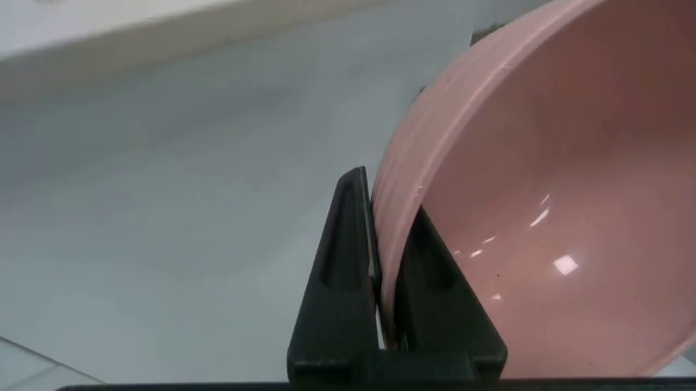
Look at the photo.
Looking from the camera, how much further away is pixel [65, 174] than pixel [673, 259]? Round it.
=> 0.06 meters
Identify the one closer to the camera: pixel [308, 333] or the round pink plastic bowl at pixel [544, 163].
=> Pixel [308, 333]
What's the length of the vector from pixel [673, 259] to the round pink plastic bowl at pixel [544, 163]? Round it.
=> 0.06 meters
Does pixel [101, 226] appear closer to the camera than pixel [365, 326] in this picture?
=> No
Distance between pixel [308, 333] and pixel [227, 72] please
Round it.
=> 0.18 meters
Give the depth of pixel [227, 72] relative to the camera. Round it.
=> 0.21 meters
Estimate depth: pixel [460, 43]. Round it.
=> 0.27 meters
